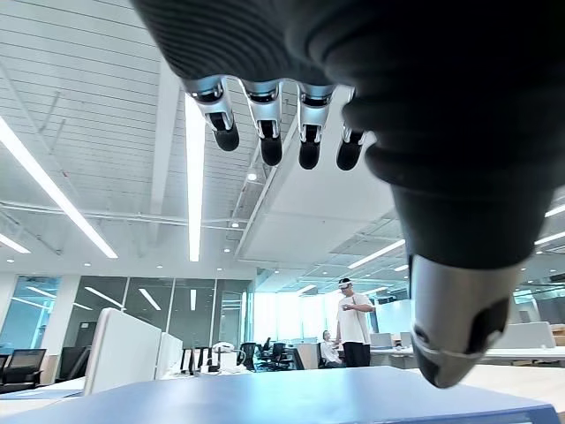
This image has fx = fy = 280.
**between point (545, 155) and point (376, 407) which is further from camera**
point (376, 407)

**Say the depth of point (327, 48). I need it in metres.**
0.055 meters

**For my depth test, please say which of point (475, 309) and point (86, 34) is the farther object.**
point (86, 34)

**I'd like the distance from the camera to point (14, 72). I need it in metres.**
1.657 meters

**How far from the camera would you say point (333, 16) is in metres?**
0.051 meters

**How far off is point (327, 48) from point (376, 407) in metres?**
0.137 meters

**Could you tell me how far apart point (14, 72) and point (86, 34) really are in metres?**
0.604 meters

